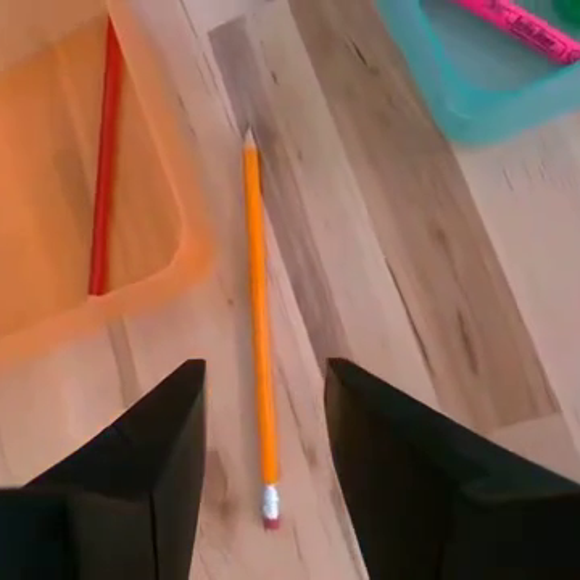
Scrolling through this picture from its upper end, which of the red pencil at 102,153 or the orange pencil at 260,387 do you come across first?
the red pencil
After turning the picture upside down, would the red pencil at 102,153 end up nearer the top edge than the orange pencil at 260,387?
no
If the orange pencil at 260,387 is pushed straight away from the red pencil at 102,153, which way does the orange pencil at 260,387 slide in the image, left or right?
right
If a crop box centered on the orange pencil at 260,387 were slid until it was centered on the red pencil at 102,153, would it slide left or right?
left
